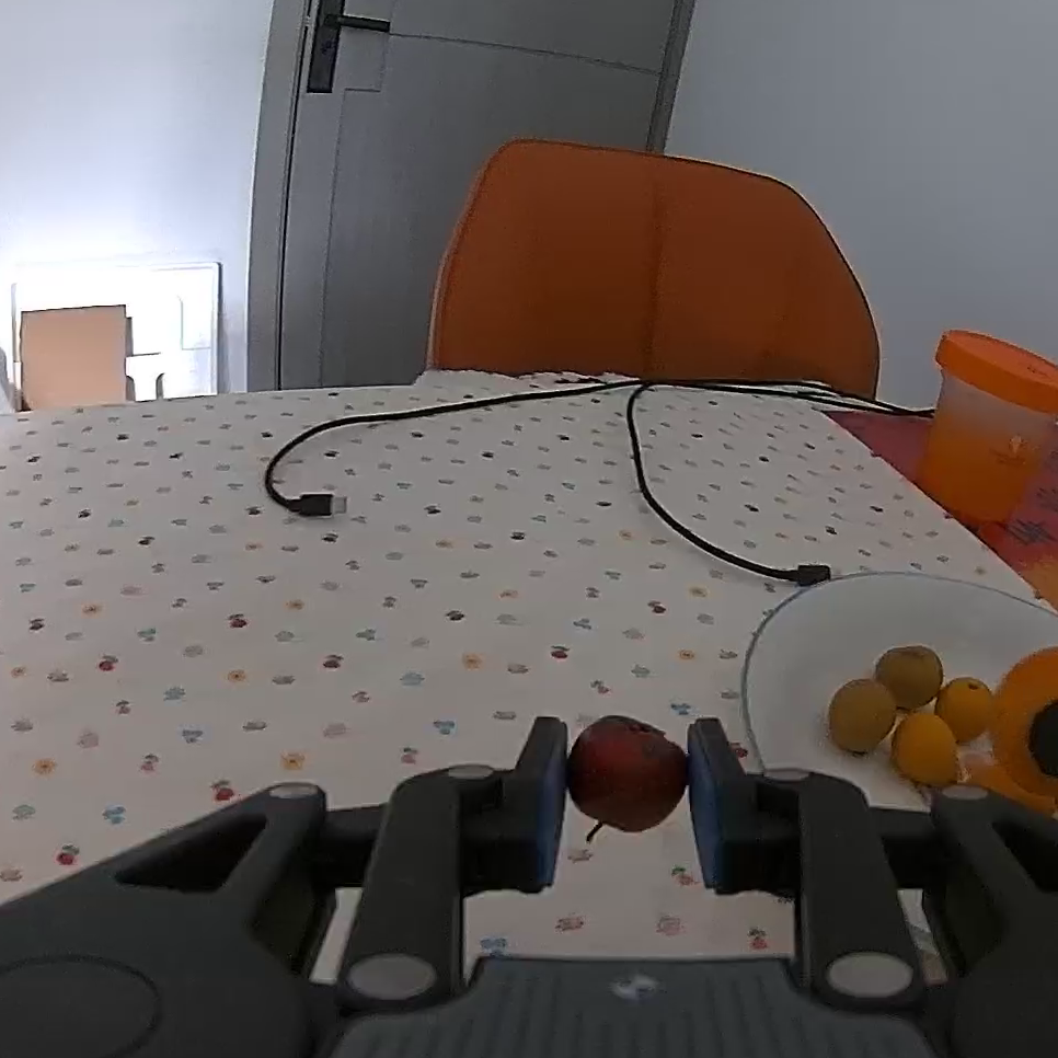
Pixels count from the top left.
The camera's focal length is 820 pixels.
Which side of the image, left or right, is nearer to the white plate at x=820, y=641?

right

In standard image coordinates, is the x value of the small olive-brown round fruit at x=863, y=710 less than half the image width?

no

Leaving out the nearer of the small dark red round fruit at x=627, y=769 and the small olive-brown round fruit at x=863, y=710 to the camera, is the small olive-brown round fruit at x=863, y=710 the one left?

yes

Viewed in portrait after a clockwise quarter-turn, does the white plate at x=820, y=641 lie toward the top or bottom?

bottom

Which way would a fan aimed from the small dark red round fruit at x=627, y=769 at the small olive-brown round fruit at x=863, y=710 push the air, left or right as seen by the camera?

right

